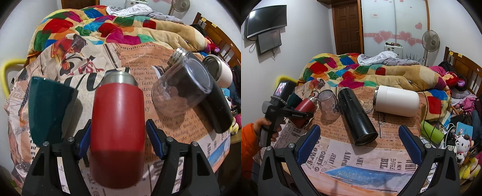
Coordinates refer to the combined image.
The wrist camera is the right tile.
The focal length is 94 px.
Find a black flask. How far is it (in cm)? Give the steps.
Position in the image: (355, 114)
Endpoints: (346, 121), (364, 110)
Size in pixels = √((364 - 346)² + (121 - 110)²) = 21 px
Real size ≈ 5.6 cm
Depth = focal length · real size / size in pixels = 94 · 5.6 / 21 = 25.1 cm
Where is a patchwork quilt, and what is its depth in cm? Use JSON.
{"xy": [346, 72], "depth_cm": 72.5}
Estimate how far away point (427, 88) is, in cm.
50.4
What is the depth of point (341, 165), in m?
0.188
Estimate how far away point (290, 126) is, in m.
0.285
